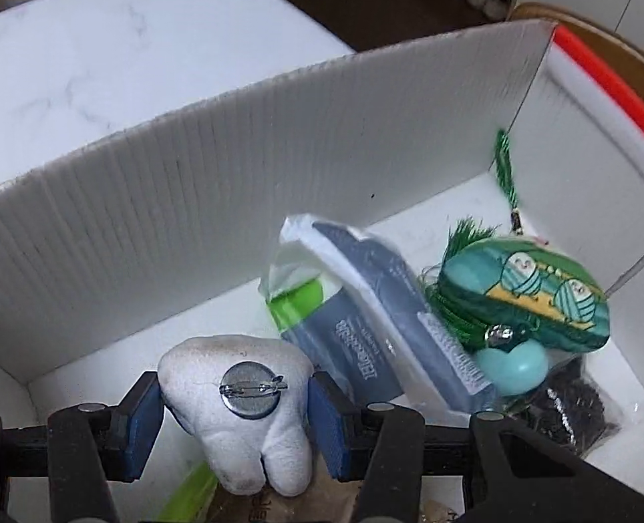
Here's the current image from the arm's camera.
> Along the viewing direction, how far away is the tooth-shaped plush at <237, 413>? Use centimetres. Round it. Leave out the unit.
13
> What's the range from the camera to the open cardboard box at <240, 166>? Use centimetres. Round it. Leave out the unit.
17
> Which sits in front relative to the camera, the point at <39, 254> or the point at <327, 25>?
point at <39, 254>
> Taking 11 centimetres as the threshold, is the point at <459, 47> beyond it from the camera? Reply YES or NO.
YES.
